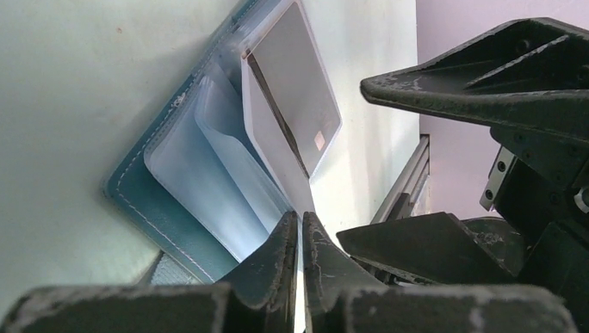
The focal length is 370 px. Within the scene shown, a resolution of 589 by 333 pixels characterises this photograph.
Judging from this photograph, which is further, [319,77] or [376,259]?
[319,77]

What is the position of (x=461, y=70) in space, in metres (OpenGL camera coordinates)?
(0.070, 0.041, -0.154)

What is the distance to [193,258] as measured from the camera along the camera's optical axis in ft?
0.498

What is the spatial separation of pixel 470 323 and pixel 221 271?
0.477ft

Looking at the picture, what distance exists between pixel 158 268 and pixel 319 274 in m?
0.083

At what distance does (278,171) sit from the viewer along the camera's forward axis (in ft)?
0.537

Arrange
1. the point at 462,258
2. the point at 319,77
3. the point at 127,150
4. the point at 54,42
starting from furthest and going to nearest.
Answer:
the point at 319,77 → the point at 462,258 → the point at 127,150 → the point at 54,42

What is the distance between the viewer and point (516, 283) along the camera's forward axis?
0.588 ft

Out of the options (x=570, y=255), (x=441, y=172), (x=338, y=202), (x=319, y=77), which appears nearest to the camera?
(x=570, y=255)

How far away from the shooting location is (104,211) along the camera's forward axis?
0.397 feet

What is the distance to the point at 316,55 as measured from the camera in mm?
213

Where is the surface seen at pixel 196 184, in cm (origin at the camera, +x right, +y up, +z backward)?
(-3.7, -0.7, -14.1)

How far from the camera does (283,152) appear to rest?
0.179 metres

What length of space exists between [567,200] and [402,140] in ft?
1.093

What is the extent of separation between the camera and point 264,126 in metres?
0.163

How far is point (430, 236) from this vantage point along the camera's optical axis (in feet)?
0.665

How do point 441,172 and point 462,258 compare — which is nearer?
point 462,258

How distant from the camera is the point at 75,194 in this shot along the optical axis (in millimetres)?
112

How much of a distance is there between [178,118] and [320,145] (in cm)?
10.9

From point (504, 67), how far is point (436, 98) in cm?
3.2

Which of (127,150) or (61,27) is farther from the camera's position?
(127,150)

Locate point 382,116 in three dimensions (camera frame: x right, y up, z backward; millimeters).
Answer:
(98, 55, -407)

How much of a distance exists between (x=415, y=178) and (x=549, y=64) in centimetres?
43.7
